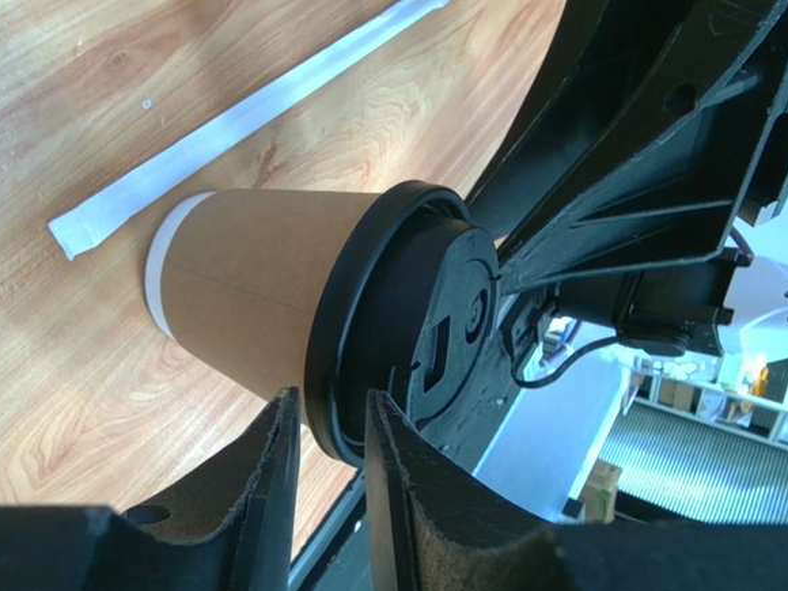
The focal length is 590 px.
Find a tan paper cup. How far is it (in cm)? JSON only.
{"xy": [249, 243], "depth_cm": 17.9}
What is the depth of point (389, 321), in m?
0.151
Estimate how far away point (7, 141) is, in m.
0.163
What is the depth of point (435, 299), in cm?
15.5
